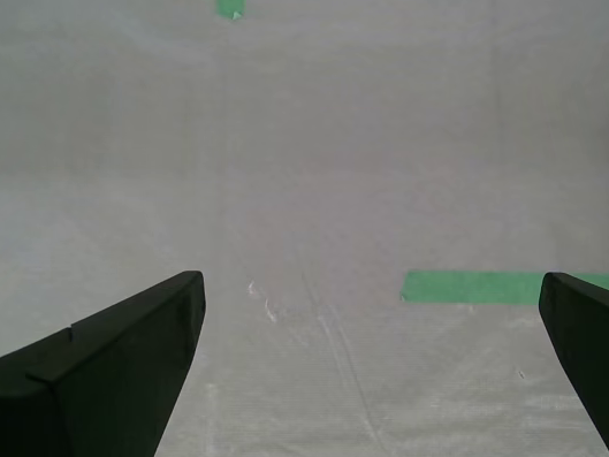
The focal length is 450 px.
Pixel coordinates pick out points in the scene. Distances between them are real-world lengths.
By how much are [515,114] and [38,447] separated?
0.29m

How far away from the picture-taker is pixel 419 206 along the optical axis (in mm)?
271

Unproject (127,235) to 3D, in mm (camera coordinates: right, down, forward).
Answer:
(-108, 4, 280)

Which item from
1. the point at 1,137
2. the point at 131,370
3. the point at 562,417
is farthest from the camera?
the point at 1,137

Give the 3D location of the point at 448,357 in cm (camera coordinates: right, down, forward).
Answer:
(8.4, 7.5, 25.8)

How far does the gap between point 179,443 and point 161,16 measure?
0.27 m

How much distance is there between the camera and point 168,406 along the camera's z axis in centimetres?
9.1

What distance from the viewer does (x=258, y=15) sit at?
0.30 metres

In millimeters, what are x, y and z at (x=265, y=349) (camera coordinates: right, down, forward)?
(-22, 70, 265)

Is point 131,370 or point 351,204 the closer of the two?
point 131,370

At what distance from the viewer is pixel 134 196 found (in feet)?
0.93

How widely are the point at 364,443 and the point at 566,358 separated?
0.19m

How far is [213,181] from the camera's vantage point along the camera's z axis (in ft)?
0.92

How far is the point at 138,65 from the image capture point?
0.30 meters

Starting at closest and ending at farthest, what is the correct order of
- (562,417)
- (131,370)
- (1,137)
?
(131,370), (562,417), (1,137)

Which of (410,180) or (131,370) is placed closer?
(131,370)

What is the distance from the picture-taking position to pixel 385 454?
0.829ft

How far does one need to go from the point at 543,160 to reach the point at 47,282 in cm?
31.3

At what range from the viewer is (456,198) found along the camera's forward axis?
271 millimetres

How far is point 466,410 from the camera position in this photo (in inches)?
9.97

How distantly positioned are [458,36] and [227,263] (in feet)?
0.68

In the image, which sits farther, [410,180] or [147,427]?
[410,180]

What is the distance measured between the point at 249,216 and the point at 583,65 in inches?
9.32
